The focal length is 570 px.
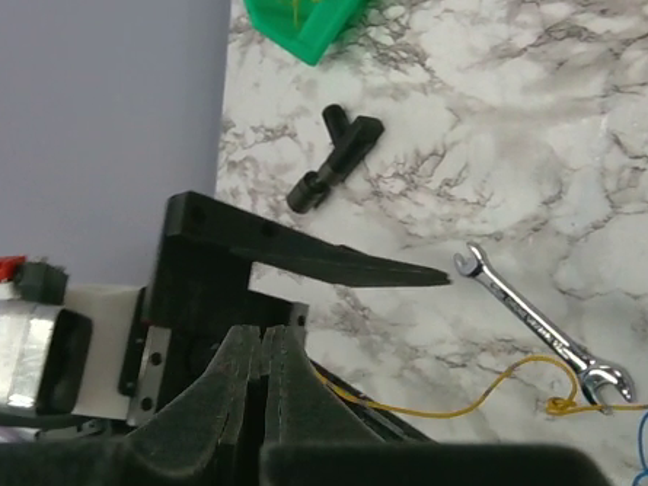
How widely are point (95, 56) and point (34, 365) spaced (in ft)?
1.974

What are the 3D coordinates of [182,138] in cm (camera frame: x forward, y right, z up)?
(78.9, -19.7, 14.5)

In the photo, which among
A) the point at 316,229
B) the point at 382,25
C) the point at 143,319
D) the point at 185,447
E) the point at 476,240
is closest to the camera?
the point at 185,447

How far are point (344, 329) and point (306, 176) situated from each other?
151mm

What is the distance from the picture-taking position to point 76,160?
0.716m

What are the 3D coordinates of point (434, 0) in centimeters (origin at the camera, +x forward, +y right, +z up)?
(45.4, 8.6, 18.8)

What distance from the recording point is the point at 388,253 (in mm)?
498

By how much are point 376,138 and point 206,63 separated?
15.01 inches

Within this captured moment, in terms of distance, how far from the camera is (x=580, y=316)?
0.359 m

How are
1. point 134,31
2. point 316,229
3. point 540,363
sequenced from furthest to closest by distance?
point 134,31
point 316,229
point 540,363

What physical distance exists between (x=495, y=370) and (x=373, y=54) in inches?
11.32

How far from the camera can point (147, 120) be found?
2.480 ft

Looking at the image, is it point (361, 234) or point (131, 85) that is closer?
point (361, 234)

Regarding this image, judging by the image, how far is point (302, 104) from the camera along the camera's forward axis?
60.2 centimetres

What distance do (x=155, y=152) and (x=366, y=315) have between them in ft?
1.355

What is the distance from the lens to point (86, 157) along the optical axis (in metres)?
0.722

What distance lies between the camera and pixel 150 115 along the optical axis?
75.7 centimetres

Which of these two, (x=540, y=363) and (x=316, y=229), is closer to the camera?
(x=540, y=363)

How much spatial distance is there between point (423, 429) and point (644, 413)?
17.9cm

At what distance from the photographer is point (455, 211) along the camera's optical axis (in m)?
0.439

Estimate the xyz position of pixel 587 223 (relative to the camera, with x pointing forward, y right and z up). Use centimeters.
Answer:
(35.6, 16.0, 1.2)

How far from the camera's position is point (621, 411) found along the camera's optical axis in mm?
339

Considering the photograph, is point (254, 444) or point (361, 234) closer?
point (254, 444)
